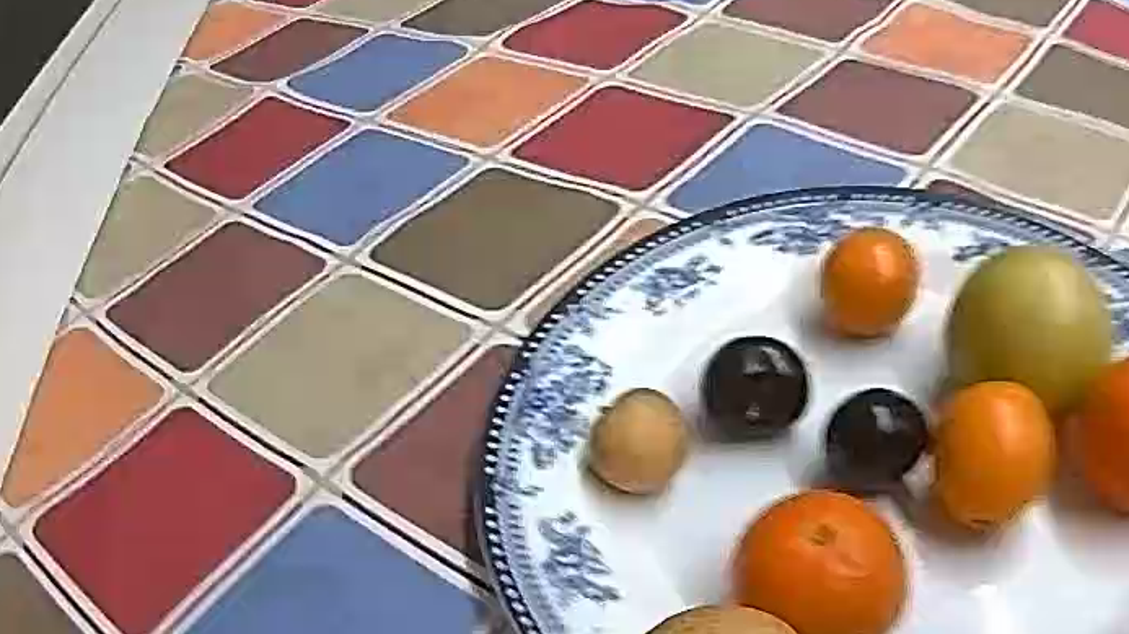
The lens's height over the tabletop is 0.205 m.
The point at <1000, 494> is 0.021 m above the tabletop.
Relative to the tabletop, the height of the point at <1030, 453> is 0.027 m.
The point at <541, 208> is 0.000 m above the tabletop.
